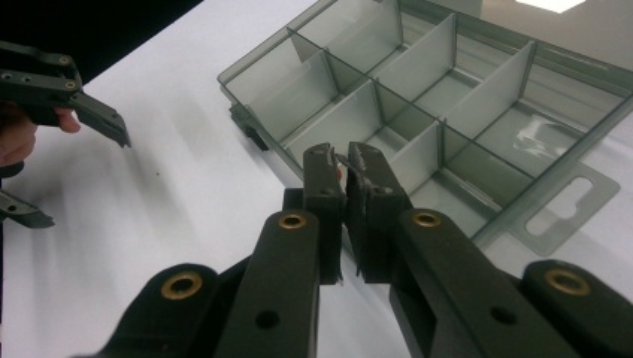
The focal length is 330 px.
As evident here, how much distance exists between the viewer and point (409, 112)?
0.17 meters

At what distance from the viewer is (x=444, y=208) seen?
173 mm

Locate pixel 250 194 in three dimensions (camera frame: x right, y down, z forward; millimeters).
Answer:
(-45, 11, 221)

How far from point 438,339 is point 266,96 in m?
0.18

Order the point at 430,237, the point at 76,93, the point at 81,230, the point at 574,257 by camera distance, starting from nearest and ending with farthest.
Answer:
1. the point at 430,237
2. the point at 574,257
3. the point at 76,93
4. the point at 81,230

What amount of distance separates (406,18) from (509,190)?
0.480 feet

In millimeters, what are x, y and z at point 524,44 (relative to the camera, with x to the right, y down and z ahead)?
(107, -69, 165)

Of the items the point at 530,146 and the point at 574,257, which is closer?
the point at 574,257

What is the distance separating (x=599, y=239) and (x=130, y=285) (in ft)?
0.86

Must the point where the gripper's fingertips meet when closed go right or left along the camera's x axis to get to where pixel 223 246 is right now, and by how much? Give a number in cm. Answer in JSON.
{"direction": "left", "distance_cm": 6.8}

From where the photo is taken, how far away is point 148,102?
1.066 feet

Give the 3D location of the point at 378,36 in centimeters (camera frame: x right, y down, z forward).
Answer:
(4.4, -10.1, 22.9)

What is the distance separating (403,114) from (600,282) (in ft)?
0.44

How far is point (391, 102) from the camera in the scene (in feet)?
0.59

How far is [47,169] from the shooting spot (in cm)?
32.4

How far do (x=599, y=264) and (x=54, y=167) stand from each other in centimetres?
42.7

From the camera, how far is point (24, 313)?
234 millimetres

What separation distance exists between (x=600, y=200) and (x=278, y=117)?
0.566 feet

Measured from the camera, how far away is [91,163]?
30.3cm

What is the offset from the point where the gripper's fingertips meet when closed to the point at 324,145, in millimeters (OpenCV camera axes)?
(-6, -18, 1)

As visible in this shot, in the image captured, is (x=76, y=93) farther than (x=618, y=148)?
Yes

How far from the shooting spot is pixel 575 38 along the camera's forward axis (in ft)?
0.66

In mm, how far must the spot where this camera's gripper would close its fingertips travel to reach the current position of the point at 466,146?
73

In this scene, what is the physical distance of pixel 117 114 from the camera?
0.696 feet

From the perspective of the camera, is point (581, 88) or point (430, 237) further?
point (581, 88)

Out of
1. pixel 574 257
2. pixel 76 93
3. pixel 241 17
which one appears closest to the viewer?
pixel 574 257

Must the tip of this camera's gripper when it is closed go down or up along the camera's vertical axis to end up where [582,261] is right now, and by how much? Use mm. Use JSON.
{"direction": "down", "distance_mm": 30}
